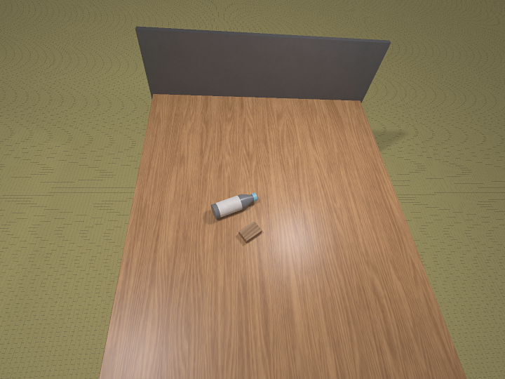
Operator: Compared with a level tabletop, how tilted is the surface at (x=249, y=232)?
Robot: 1°.
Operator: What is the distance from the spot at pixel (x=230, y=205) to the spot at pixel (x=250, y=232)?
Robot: 0.114 m.
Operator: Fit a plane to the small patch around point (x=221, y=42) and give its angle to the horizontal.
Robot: 90°.
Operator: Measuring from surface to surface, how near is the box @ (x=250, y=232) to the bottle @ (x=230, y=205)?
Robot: 0.058 m.
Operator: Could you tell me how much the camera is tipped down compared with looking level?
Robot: 56°.
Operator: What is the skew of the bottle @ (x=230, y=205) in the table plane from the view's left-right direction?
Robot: 25°.
